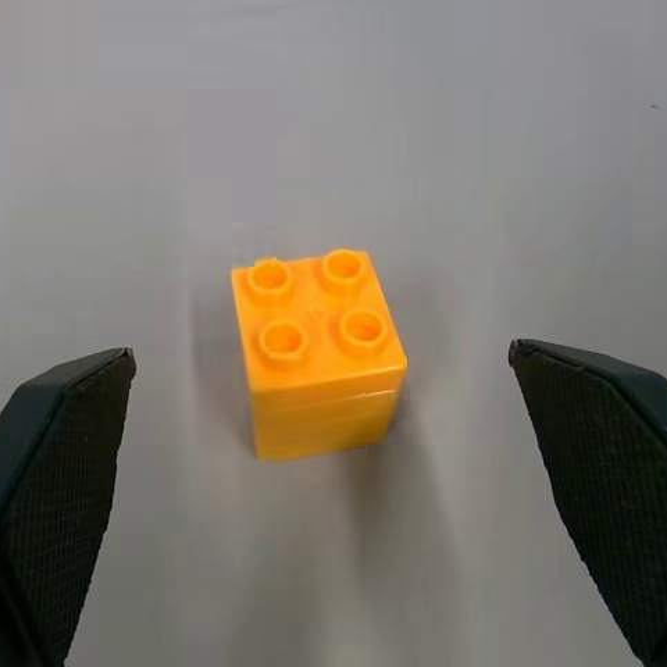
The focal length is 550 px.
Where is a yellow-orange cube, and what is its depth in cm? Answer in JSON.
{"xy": [324, 355], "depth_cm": 11.2}
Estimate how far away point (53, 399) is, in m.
0.070
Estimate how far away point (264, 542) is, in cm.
12.1
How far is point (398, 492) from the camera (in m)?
0.127
